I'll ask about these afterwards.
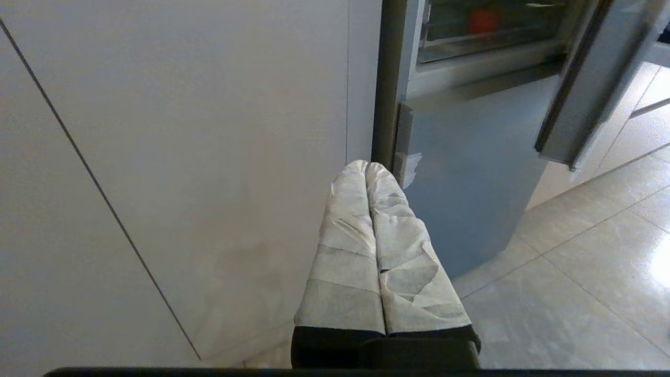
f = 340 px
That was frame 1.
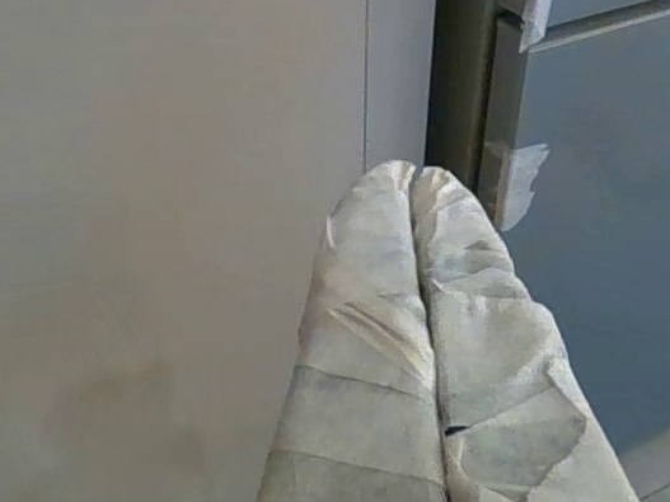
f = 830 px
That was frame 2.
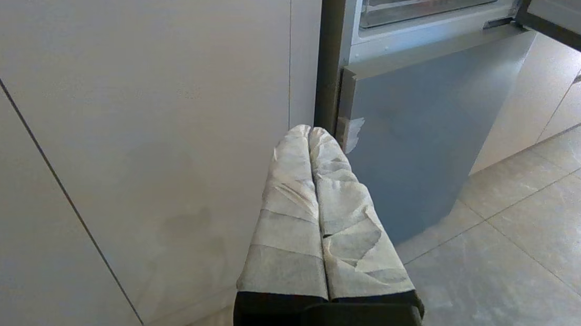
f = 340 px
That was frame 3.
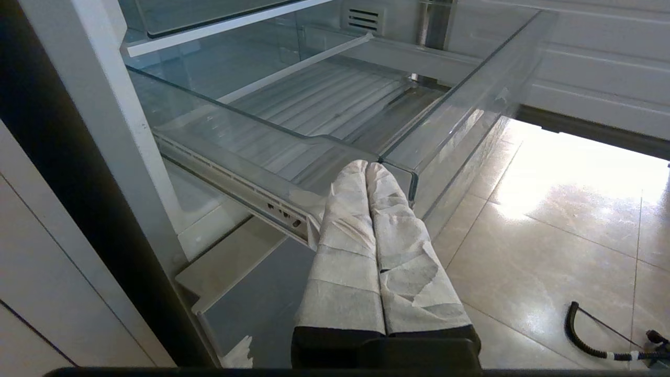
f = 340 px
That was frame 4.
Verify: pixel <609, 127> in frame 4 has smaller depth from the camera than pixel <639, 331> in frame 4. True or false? True.
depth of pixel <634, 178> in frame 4 Around 152.8cm.
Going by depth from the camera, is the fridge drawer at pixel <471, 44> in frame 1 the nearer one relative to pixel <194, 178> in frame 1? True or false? False.
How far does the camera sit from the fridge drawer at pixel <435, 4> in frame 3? Around 82.8cm.
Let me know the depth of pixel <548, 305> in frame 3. Around 116.2cm.
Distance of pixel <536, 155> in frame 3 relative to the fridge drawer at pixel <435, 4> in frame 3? Around 119.5cm.
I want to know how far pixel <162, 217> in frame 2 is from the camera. Around 67.4cm.
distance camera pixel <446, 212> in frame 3 Around 136.4cm.
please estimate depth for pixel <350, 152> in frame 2 Around 75.1cm.
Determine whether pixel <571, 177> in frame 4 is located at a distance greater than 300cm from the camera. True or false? False.
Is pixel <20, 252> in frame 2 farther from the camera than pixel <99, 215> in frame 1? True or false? True.
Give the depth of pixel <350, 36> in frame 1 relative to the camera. Around 60.9cm.
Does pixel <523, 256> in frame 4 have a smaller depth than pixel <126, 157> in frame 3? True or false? False.
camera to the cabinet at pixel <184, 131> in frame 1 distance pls Around 53.6cm.
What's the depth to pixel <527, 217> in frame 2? Around 81.8cm.
